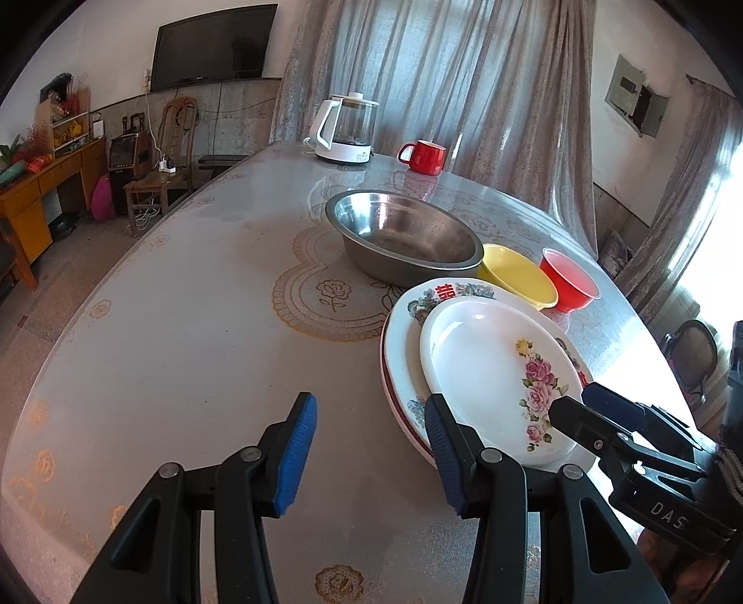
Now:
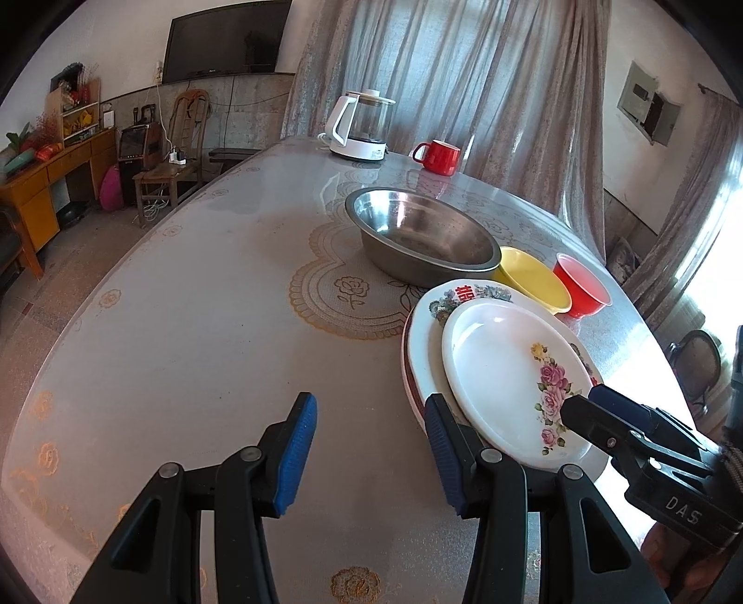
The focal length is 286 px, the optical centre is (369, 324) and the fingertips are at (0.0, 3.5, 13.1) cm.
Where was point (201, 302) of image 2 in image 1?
[188, 310]
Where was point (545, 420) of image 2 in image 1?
[530, 416]
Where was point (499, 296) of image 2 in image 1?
[481, 293]
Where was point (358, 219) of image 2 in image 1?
[338, 222]
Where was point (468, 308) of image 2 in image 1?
[449, 306]
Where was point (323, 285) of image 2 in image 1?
[305, 288]
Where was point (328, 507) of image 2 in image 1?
[313, 507]
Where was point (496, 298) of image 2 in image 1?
[478, 295]
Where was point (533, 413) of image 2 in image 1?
[517, 410]
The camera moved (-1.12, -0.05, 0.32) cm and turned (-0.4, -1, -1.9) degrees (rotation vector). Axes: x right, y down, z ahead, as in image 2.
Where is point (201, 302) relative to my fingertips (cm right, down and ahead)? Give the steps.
Same point in image 1: (188, 310)
Lens distortion: too large to triangulate
Depth ≈ 21.0 cm
Right of the camera ≈ -14.1 cm
Down from the camera ≈ -1.8 cm
From the fingertips = (right, down, depth) - fingertips = (-14.1, -1.8, 21.0) - (0.0, 3.5, 13.1) = (-14.1, -5.3, 7.9) cm
Between the fingers? no
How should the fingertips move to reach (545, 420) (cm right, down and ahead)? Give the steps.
Same point in image 1: (530, 416)
Lens distortion: too large to triangulate
Depth ≈ 18.2 cm
Right of the camera ≈ 13.7 cm
Down from the camera ≈ 7.5 cm
From the fingertips = (right, down, depth) - fingertips = (13.7, 7.5, 18.2) - (0.0, 3.5, 13.1) = (13.7, 4.0, 5.1) cm
Between the fingers? no
